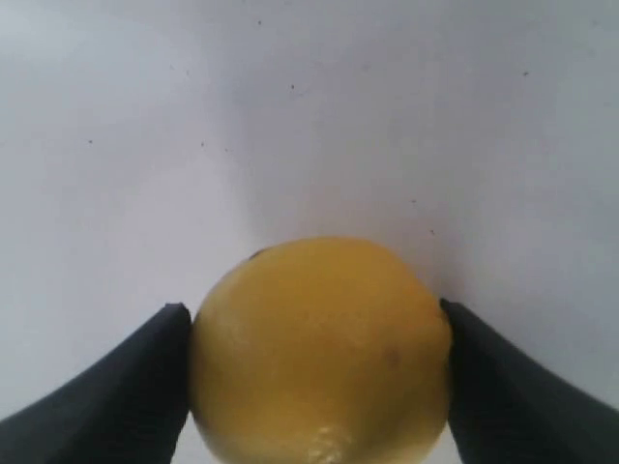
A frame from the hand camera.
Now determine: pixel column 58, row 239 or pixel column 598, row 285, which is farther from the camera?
Pixel column 58, row 239.
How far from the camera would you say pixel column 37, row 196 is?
218 mm.
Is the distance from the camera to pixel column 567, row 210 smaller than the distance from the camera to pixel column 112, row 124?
Yep.
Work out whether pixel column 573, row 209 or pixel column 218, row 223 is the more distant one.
Pixel column 218, row 223.
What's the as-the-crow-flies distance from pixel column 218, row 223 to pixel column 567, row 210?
107 mm.
